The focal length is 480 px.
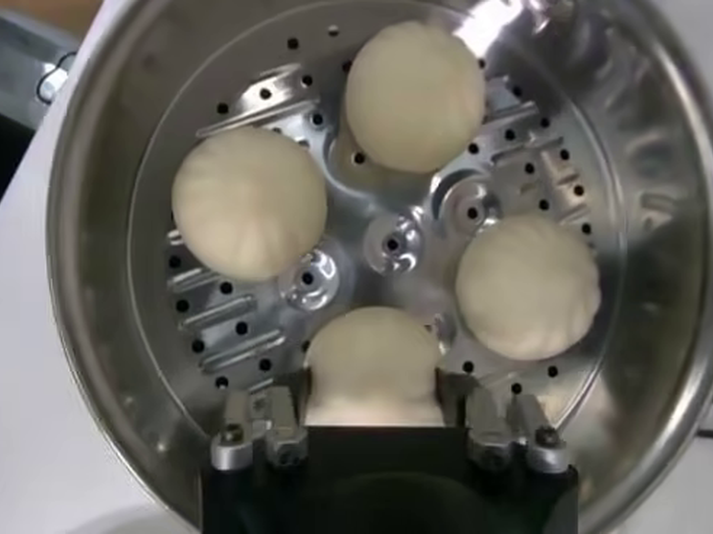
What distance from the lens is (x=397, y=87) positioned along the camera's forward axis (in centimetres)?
22.5

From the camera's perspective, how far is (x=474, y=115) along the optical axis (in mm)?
234

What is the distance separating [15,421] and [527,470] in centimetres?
39.4

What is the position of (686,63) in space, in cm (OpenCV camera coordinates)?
(14.8, -9.2, 21.4)

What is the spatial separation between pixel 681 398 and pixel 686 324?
0.034 metres

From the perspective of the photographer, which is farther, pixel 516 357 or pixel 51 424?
pixel 51 424

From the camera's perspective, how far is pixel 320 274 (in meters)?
0.262

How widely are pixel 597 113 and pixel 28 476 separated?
47.2 centimetres

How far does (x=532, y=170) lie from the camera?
0.904ft

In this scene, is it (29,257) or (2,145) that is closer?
(29,257)

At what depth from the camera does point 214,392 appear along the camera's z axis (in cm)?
25.9

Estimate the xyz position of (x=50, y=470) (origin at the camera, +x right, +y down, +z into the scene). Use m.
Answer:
(-0.241, 0.160, 0.367)

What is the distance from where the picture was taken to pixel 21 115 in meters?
0.928

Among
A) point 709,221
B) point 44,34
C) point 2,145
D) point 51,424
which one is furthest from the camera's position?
point 44,34

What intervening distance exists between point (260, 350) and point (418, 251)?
0.340 feet

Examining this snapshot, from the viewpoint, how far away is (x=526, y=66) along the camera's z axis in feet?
0.890

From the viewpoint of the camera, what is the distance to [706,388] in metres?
0.208
